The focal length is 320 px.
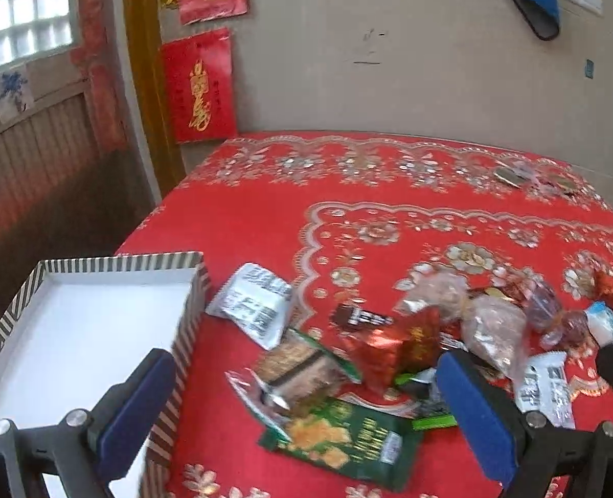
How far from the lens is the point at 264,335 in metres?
0.227

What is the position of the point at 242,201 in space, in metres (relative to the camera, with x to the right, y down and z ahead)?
(-0.086, -0.064, 0.412)

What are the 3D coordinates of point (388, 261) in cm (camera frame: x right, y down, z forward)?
(8.2, 1.2, 30.6)

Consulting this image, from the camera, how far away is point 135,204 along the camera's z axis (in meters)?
0.653

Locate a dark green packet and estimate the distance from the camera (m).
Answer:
[351, 440], 0.161 m

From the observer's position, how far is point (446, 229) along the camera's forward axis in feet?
1.143

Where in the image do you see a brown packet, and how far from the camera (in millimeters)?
[300,374], 185 millimeters

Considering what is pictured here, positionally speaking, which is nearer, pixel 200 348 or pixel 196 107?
pixel 200 348

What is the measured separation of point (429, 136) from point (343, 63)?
0.801 ft

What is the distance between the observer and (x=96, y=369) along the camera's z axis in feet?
0.679

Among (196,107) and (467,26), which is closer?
(467,26)

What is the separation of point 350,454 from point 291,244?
0.222 meters

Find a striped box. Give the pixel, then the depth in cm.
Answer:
(54, 343), 22.3 cm

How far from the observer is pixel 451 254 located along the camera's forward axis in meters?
0.312

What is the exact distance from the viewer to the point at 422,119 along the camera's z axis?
0.608 metres

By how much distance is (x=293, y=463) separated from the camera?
16.0 cm

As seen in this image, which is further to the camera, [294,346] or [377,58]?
[377,58]

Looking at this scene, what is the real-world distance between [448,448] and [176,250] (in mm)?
323

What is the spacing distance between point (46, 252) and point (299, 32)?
633 millimetres

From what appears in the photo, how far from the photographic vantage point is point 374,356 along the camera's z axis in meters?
0.188
